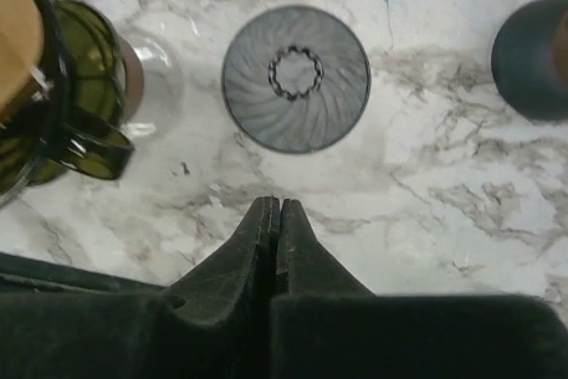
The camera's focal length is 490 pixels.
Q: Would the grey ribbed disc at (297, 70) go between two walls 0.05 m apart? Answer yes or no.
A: no
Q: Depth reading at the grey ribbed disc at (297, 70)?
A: 0.359 m
